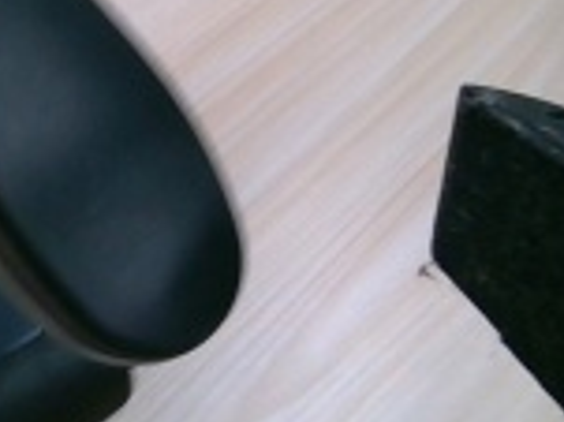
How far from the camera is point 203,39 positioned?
0.783 feet

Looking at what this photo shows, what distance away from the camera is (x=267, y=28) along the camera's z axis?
0.251 meters

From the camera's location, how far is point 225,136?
232 millimetres

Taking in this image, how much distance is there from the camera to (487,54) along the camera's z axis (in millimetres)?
288

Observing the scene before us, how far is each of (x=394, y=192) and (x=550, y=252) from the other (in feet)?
0.525

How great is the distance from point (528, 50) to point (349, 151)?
8.6 cm

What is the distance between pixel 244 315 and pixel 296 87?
0.072 m

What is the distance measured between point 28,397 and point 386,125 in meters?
0.139

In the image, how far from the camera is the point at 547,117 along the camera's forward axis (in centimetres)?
9.9

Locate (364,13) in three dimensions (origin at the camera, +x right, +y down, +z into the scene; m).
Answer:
(0.025, -0.064, 0.270)

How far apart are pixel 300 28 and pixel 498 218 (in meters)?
0.167

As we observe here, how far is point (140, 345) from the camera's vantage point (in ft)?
0.379

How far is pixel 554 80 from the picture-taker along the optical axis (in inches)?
11.73

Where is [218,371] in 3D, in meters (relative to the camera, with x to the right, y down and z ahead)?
(-0.017, 0.040, 0.211)

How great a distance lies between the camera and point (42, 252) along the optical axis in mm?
108

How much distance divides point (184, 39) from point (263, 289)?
7.5cm

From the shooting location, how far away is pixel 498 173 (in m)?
0.099

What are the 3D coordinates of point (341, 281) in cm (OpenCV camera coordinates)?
(1.5, 1.9, 23.5)
